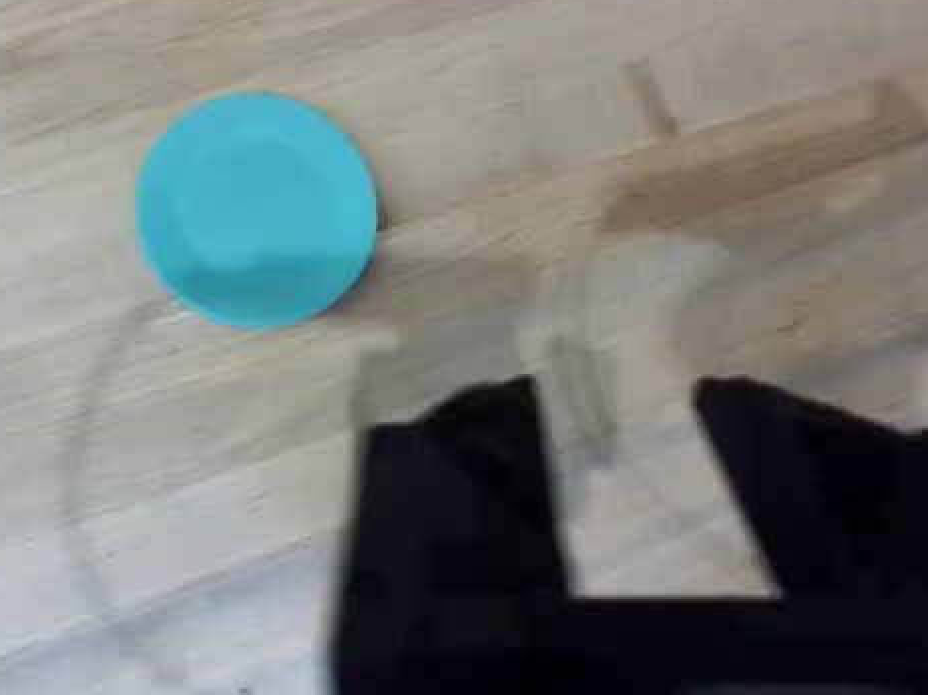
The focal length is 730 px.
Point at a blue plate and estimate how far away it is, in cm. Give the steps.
Location: (258, 191)
Opposite edges: (139, 210), (374, 210)
Apparent span = 374 - 139 = 235 px
Actual span ≈ 11.3 cm
Distance from the camera = focal length · actual span / apparent span = 730 · 11.3 / 235 = 35.1 cm
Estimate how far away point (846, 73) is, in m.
0.415
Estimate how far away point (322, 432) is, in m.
0.373
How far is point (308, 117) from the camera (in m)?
0.362
